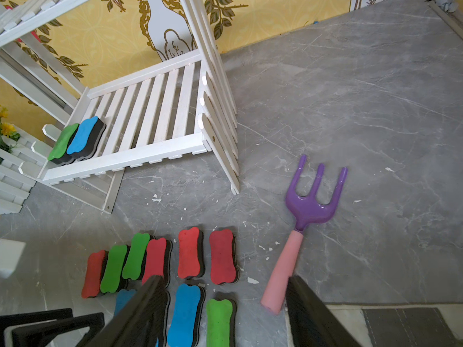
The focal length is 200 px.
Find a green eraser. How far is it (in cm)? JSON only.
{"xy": [133, 270], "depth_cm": 31.6}
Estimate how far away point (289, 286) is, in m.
0.092
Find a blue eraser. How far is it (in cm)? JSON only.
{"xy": [183, 330], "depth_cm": 25.8}
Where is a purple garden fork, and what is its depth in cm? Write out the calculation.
Pixel: (310, 212)
Edge pixels: (277, 313), (322, 164)
Span in the image = √((322 - 277)² + (313 - 164)²) = 156 px
Real span ≈ 21.0 cm
Distance = focal length · real span / span in the image = 200 · 21.0 / 156 = 26.9 cm
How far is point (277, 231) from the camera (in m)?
0.297
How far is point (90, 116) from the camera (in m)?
0.360
